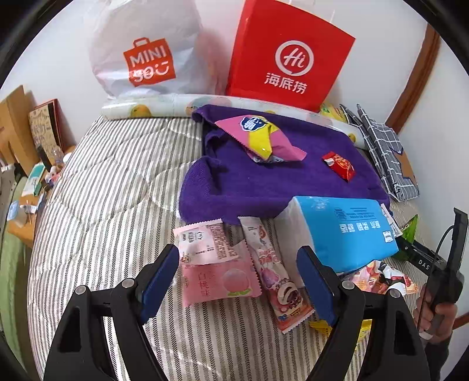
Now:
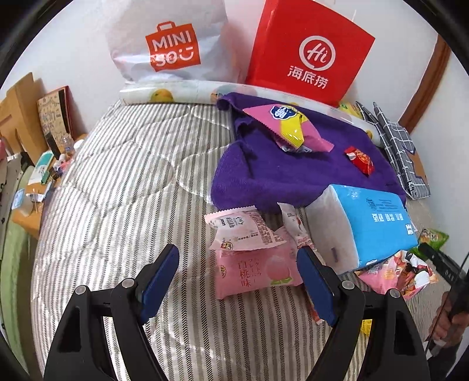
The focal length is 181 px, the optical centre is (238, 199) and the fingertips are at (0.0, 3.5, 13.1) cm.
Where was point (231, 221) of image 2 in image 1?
[192, 236]
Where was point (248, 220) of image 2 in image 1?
[207, 235]
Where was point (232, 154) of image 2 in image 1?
[196, 170]
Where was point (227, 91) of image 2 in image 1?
[202, 103]
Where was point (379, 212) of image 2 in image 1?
[349, 222]
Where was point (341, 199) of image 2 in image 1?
[304, 211]
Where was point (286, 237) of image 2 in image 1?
[247, 250]
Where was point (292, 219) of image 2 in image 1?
[253, 233]
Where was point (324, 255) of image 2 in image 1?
[289, 266]
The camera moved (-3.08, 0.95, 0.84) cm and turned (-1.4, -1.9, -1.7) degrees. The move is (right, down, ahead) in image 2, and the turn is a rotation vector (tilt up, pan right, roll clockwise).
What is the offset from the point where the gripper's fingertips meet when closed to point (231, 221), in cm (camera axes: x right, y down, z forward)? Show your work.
In image 1: (192, 236)
Lens distortion: too large to triangulate
Estimated depth ≈ 14.6 cm
Right of the camera = (x - centre x) × depth / focal length = (231 - 238) × 14.6 / 181 = -0.6 cm
Down from the camera = (y - centre y) × depth / focal length = (221 - 199) × 14.6 / 181 = 1.8 cm
Offset = (right, down, depth) - fingertips = (-0.6, 1.8, 14.6) - (0.0, 3.5, 13.1) = (-0.6, -1.7, 1.5) cm
Between the fingers? no
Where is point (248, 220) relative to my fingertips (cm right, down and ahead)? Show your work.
In image 1: (207, 235)
Lens distortion: small
Corrected for the turn = (207, 235) rotated by (1.4, 1.9, 1.7) degrees = (212, 229)
Parallax in x = 212 - 248 = -36 px
Pixels from centre = 212 - 238 = -26 px
Depth = (focal length × move right - pixels from centre × move ahead) / parallax = (181 × (-3.08) - (-26) × 0.84) / (-36) = (-557.48 - (-21.84)) / (-36) = -535.64 / (-36) = 14.9 cm
Right of the camera = (x - centre x) × depth / focal length = (248 - 238) × 14.9 / 181 = 0.8 cm
Down from the camera = (y - centre y) × depth / focal length = (220 - 199) × 14.9 / 181 = 1.7 cm
Offset = (right, down, depth) - fingertips = (0.8, 1.7, 14.9) - (0.0, 3.5, 13.1) = (0.8, -1.8, 1.8) cm
Between the fingers? no
